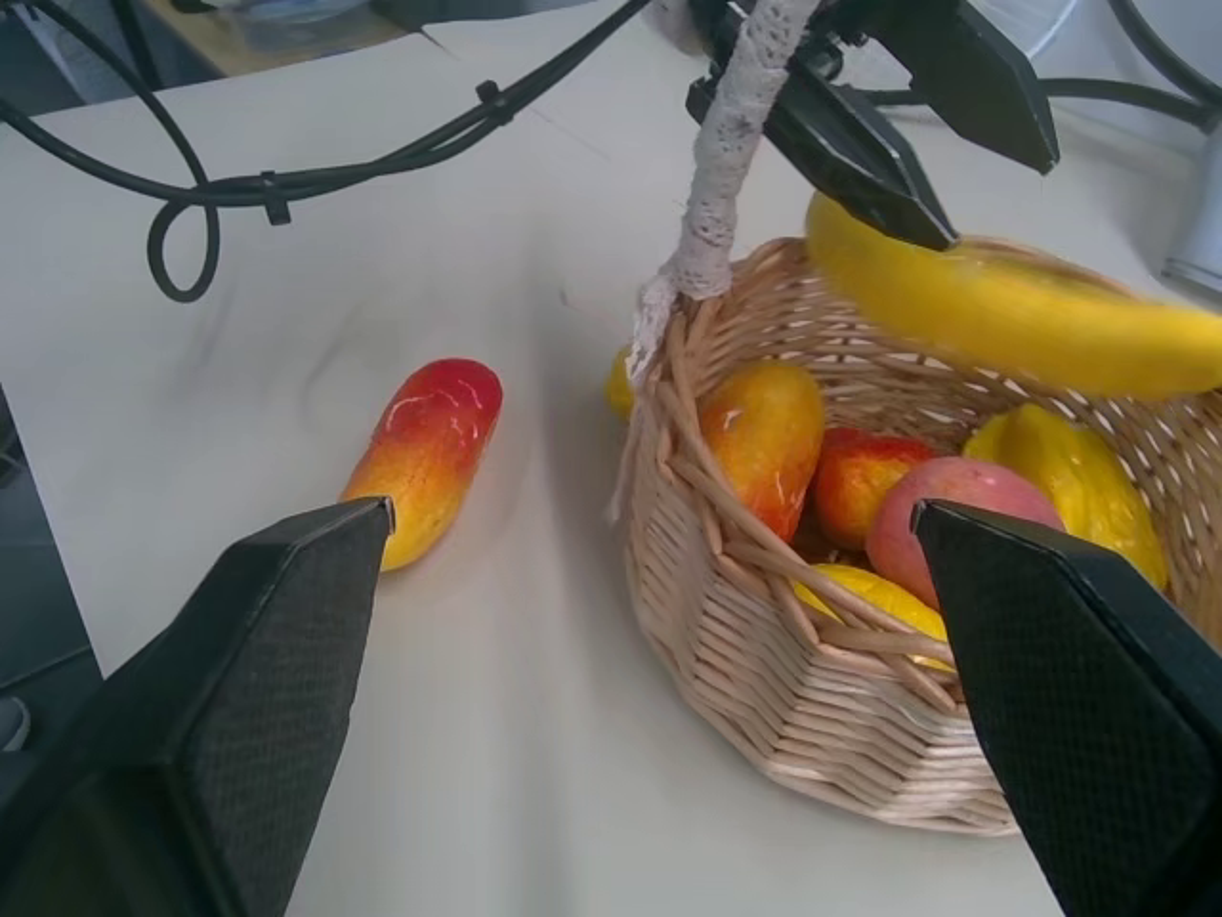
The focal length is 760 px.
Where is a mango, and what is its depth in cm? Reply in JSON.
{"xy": [440, 421], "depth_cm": 29.4}
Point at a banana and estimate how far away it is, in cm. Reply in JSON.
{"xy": [974, 304], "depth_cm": 22.0}
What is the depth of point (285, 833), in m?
0.067
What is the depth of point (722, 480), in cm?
19.7
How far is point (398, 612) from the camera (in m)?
0.278
